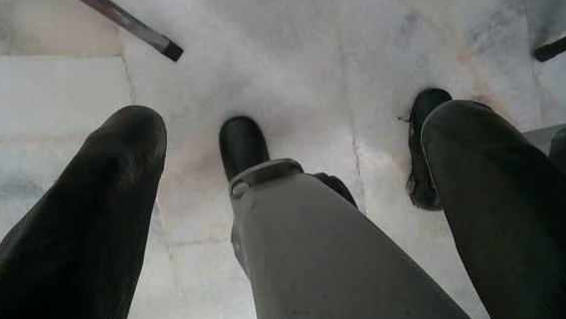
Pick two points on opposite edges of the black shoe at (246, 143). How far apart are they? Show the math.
Real size: about 6.4 cm
Opposite edges: (221, 152), (264, 138)
Size in pixels = sqrt((264 - 221)^2 + (152 - 138)^2) = 45 px
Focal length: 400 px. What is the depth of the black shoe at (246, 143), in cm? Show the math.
Depth = focal length * real size / size in pixels = 400 * 6.4 / 45 = 56.9 cm
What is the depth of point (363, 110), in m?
0.61
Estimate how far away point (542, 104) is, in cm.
63.4
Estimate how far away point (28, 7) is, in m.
0.53
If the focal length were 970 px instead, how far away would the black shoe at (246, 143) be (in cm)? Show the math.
Depth = focal length * real size / size in pixels = 970 * 6.4 / 45 = 138.0 cm
